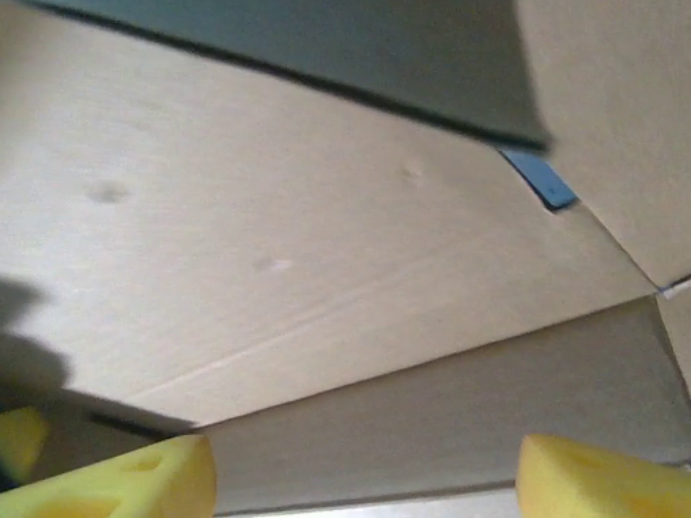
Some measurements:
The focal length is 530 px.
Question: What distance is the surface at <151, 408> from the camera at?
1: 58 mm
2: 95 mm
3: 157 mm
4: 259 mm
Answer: 4

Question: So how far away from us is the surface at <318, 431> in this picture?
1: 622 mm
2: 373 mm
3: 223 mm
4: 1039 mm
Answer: 3

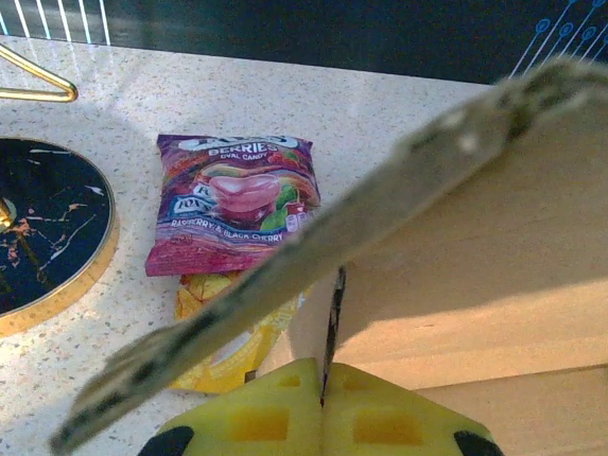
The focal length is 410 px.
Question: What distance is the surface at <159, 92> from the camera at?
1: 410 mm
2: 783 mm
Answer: 1

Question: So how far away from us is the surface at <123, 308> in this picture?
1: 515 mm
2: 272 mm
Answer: 2

